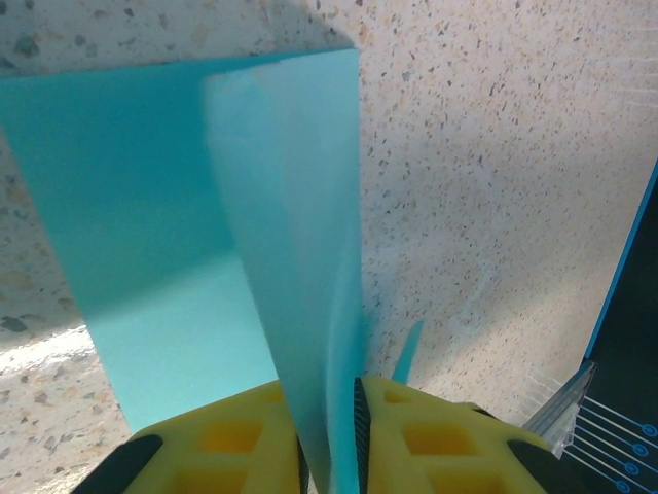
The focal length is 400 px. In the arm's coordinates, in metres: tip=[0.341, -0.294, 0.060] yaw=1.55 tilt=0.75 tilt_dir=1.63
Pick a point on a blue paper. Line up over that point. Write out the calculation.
Blue paper: pixel (282, 117)
Where the gripper would land: (233, 311)
Offset right in the picture ≈ 0.022 m
Offset up in the picture ≈ 0.056 m
Picture right, in the arm's axes = (cos(yaw), sin(yaw)) = (cos(1.55), sin(1.55)) = (0.021, 1.000)
Picture up, in the arm's axes = (-sin(yaw), cos(yaw)) = (-1.000, 0.021)
Move = offset right × picture right + offset up × picture up = 0.022 × (0.021, 1.000) + 0.056 × (-1.000, 0.021) = (-0.056, 0.023) m
Goal = tip + move = (0.341, -0.294) + (-0.056, 0.023) = (0.285, -0.271) m
Length of the move = √((-0.056)² + 0.023²) = 0.061 m
Lined up before moving (within 0.02 m)? 0.061 ≥ 0.02, so no
